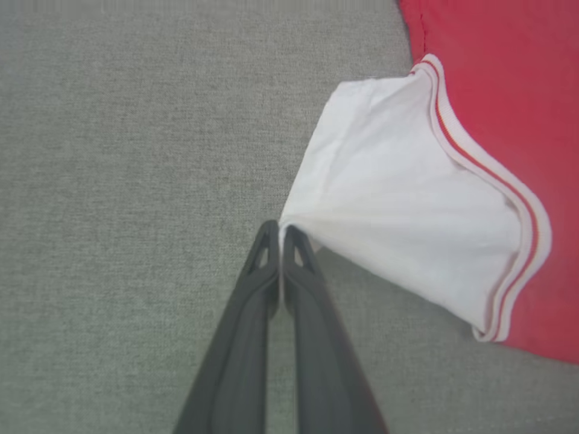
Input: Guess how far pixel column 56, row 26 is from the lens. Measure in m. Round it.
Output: 0.19 meters.
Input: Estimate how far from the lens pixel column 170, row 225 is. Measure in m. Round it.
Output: 0.14 meters.
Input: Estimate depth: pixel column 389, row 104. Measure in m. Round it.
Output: 0.16 meters.
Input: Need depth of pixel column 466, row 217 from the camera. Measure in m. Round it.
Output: 0.14 meters.
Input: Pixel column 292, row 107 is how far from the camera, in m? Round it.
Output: 0.17 meters.
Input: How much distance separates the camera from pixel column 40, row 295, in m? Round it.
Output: 0.13 meters.
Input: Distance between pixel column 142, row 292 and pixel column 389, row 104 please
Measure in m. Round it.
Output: 0.16 meters.
